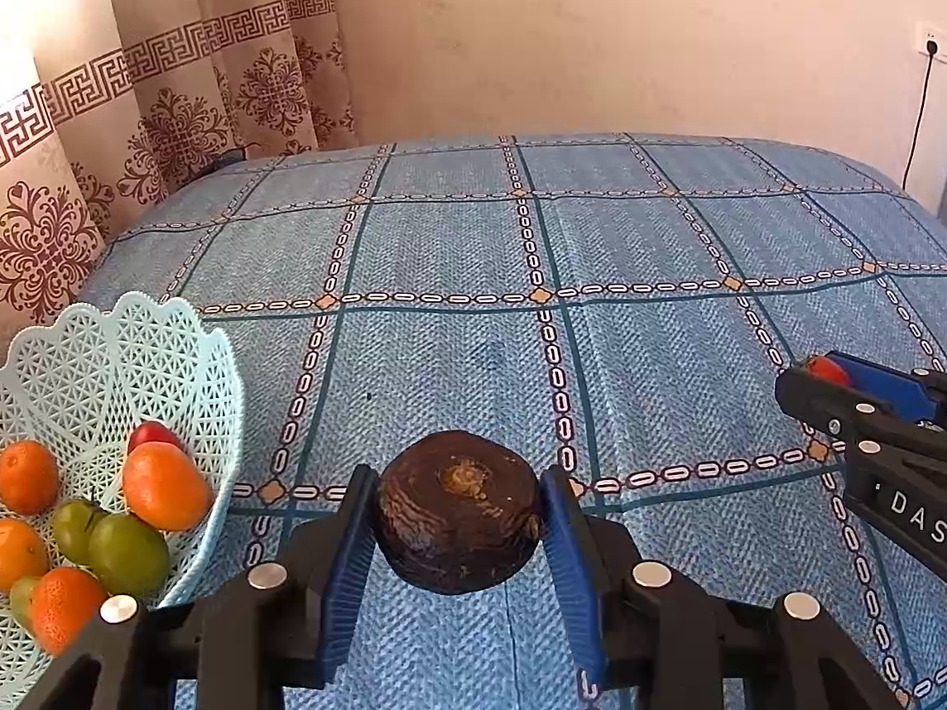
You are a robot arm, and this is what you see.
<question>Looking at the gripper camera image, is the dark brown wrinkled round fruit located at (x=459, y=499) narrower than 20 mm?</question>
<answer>No.</answer>
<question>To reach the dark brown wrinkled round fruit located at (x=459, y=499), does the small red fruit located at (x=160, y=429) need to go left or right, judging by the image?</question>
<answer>Right.</answer>
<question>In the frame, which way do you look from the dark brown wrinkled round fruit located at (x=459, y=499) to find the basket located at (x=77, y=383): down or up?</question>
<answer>Up.</answer>
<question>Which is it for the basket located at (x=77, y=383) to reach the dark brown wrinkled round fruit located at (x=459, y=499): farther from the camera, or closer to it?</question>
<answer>Closer.</answer>
